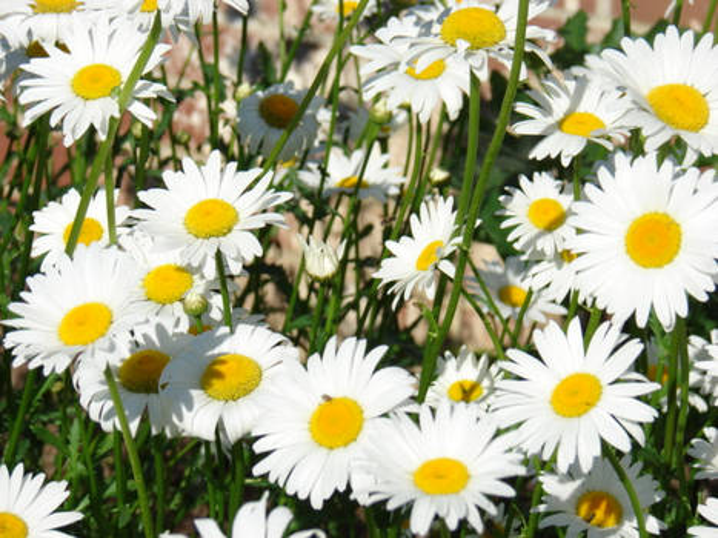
Q: Which of the yellow pollen disc @ [472, 28] or the surface at [14, 22] is the shorter distance from the camera?
A) the surface at [14, 22]
B) the yellow pollen disc @ [472, 28]
A: B) the yellow pollen disc @ [472, 28]
Q: Find the distance between the daisy @ [325, 417] and the surface at [655, 102].
A) 215mm
B) 148mm
A: B) 148mm
Q: Range to the daisy @ [325, 417]?
A) 800mm
B) 460mm
C) 1392mm
A: B) 460mm
Q: Report the depth value at the surface at [86, 268].
A) 2115mm
B) 995mm
C) 468mm
A: C) 468mm
Q: Tell me how far into the scene the surface at [655, 102] sits, measured from the camera.
A) 122mm
B) 245mm
C) 990mm
D) 492mm
A: D) 492mm
Q: From this vantage point, how far off is the surface at [652, 240]?
A) 135mm
B) 851mm
C) 461mm
D) 250mm
A: C) 461mm
Q: The surface at [652, 240] and the yellow pollen disc @ [472, 28]: distance?
A) 137mm
B) 93mm
A: B) 93mm
Q: Work out how far the surface at [14, 22] is from the surface at [86, 268].
A) 88mm
B) 49mm
C) 27mm
D) 158mm
A: D) 158mm
